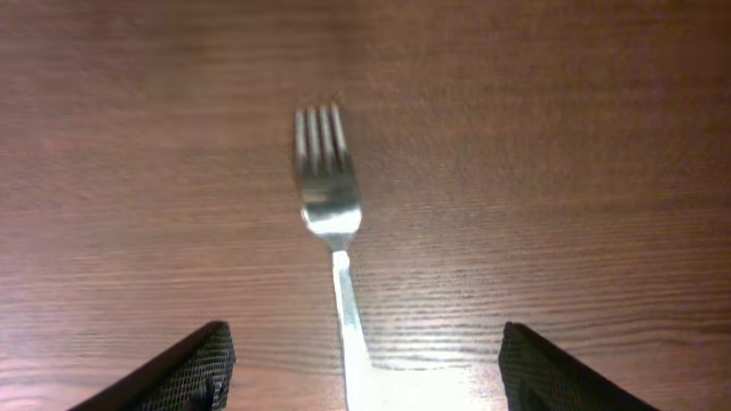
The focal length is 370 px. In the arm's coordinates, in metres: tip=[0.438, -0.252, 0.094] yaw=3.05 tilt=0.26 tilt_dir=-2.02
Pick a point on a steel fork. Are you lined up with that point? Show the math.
Steel fork: at (330, 228)
Where the gripper would land: (345, 238)
Error right in the image ≈ -0.008 m
Error up in the image ≈ 0.008 m
Image right, in the arm's axes = (cos(yaw), sin(yaw)) = (cos(3.05), sin(3.05)) = (-0.996, 0.091)
Image up, in the arm's axes = (-sin(yaw), cos(yaw)) = (-0.091, -0.996)
Move = error right × image right + error up × image up = -0.008 × (-0.996, 0.091) + 0.008 × (-0.091, -0.996) = (0.007, -0.009) m
Goal = tip + move = (0.438, -0.252) + (0.007, -0.009) = (0.445, -0.261) m
Distance to move = √(0.007² + (-0.009)²) = 0.011 m
Lined up (within 0.02 m)? 0.011 < 0.02, so yes
